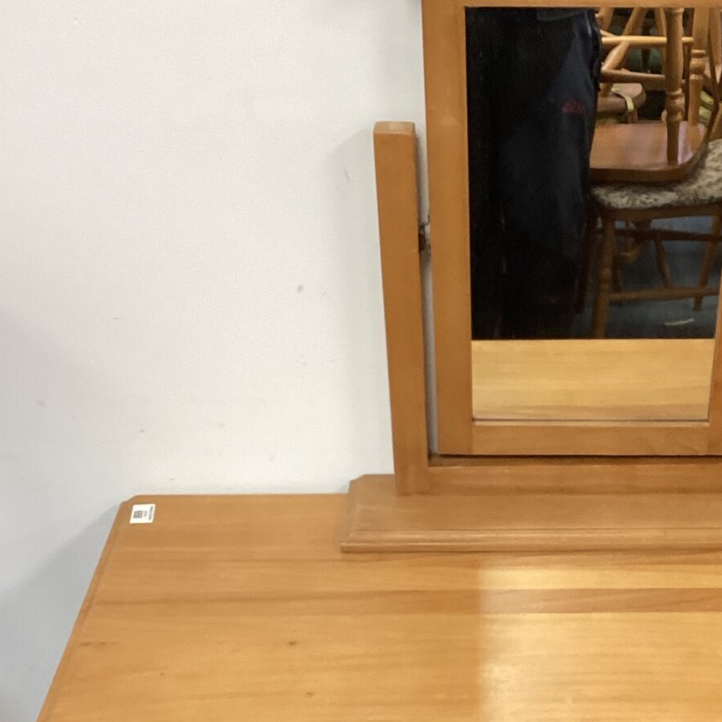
- 3D dist the pine dressing table at (536, 527) to the mirror glass at (599, 207) (metres): 0.37
- the pine dressing table at (536, 527) depth (from camera) (metres): 1.98
- range to the mirror glass (metres): 1.86
